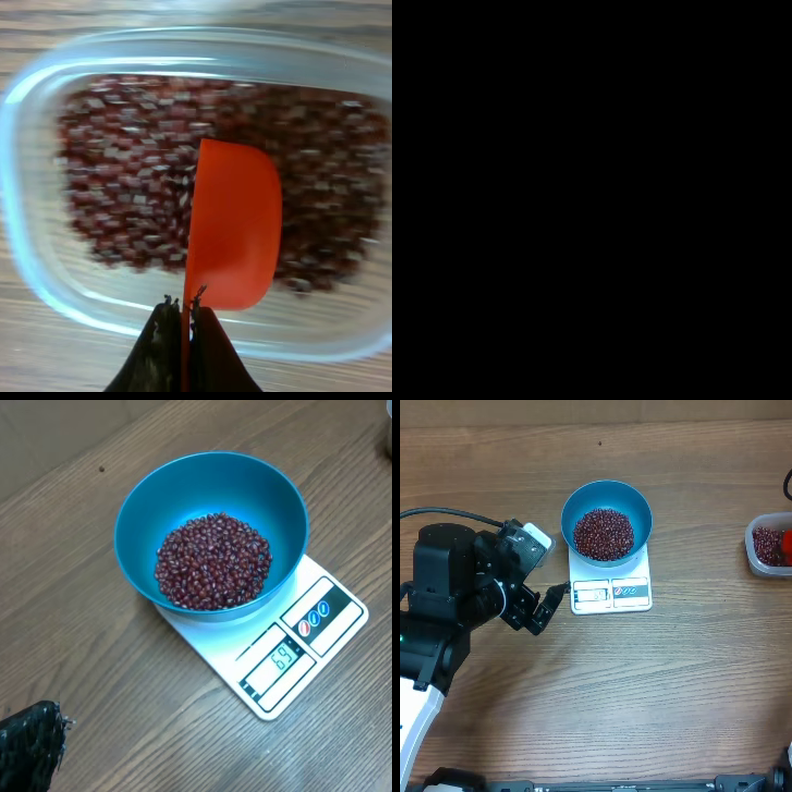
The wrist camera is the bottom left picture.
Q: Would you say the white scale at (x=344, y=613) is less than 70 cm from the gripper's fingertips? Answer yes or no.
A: yes
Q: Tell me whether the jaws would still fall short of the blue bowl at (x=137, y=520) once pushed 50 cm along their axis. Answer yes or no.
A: no
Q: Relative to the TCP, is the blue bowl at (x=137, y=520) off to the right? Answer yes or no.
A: no
